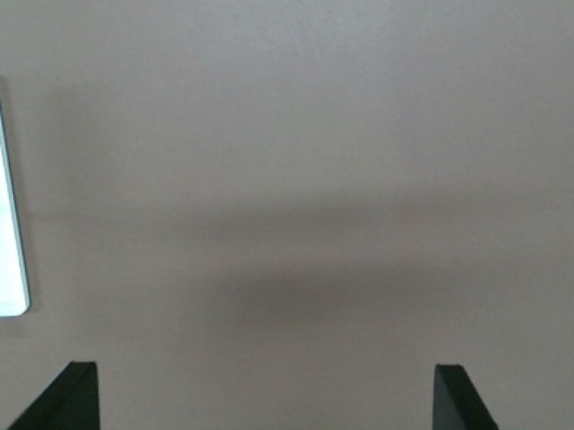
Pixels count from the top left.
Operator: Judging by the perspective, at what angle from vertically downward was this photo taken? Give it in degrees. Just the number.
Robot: 15
